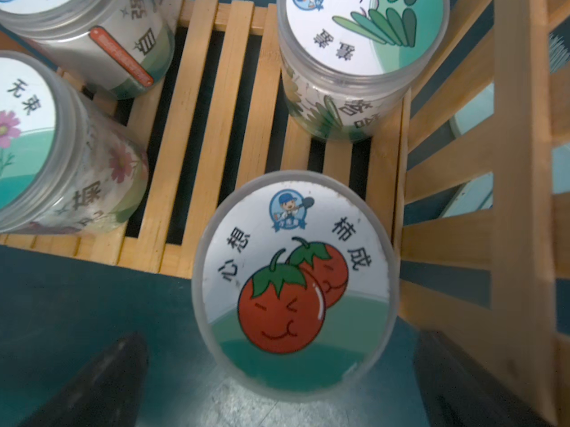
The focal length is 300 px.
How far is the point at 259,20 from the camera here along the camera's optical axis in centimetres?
24.0

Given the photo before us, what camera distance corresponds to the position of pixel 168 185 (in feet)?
0.731

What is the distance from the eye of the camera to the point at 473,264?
11.9 cm

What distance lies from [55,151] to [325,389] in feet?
0.484

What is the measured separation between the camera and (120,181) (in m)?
0.186

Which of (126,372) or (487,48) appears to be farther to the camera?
(487,48)

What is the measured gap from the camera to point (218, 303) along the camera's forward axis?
11.3 centimetres

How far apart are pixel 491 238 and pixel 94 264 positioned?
0.844 ft

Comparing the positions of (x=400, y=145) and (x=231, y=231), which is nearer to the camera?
(x=231, y=231)

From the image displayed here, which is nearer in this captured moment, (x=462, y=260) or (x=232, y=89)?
(x=462, y=260)

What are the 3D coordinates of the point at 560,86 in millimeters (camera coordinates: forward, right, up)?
(88, 81, 35)

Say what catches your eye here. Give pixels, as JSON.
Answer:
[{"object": "seed container", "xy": [294, 283]}]

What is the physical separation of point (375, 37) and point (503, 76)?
0.061 metres

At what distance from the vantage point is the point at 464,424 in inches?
3.34

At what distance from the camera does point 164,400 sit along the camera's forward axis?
226 millimetres

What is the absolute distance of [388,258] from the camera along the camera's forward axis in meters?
0.119

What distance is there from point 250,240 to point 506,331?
8.5 cm

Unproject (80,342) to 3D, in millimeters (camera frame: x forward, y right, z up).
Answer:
(231, -152, -88)
